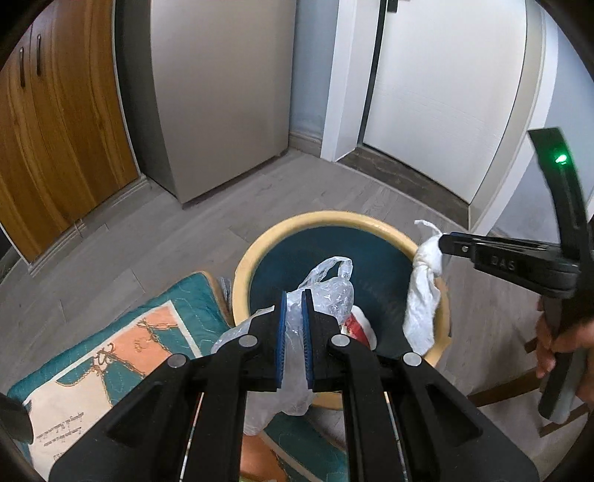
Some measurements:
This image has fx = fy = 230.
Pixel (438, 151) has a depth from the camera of 88.8 centimeters.
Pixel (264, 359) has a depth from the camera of 7.0 centimeters.
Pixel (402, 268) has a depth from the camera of 30.6 centimeters.
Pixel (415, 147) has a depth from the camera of 97.2 centimeters.
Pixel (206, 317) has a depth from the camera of 23.6 centimeters.
